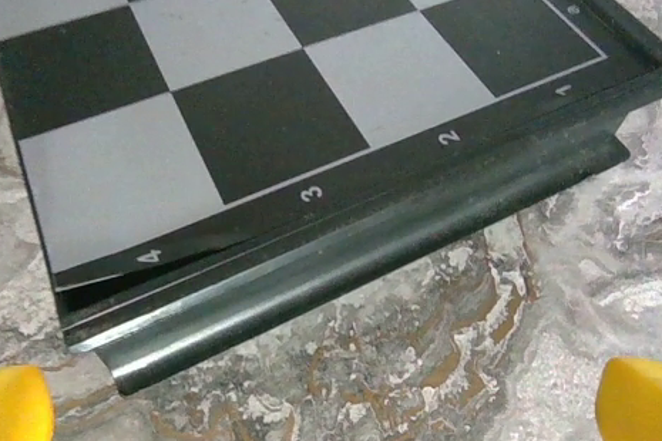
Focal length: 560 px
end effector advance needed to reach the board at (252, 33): 4 inches
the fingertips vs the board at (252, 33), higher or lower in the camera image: lower
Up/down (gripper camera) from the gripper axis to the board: up
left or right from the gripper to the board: left
